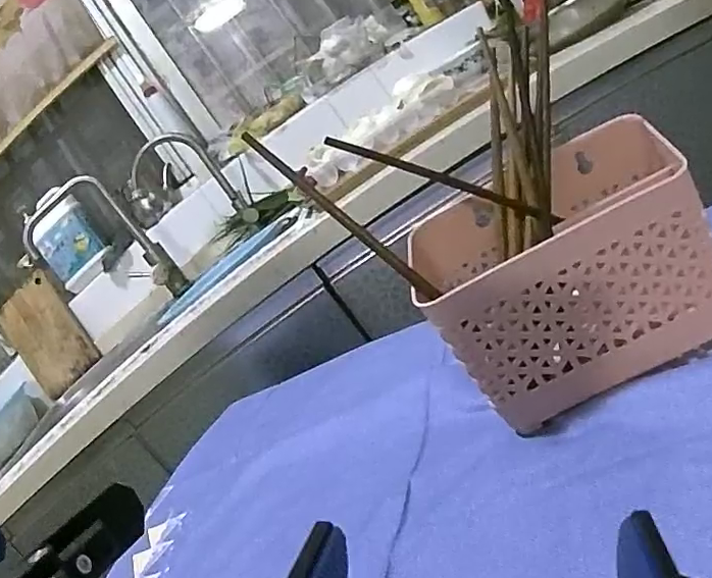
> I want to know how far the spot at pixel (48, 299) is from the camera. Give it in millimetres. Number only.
1375
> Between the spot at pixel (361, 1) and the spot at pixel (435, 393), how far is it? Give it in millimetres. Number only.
1319
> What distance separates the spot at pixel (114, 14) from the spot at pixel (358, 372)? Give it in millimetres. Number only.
1226
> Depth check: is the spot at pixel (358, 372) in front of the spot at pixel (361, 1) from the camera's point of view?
yes
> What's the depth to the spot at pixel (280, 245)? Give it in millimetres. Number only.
874
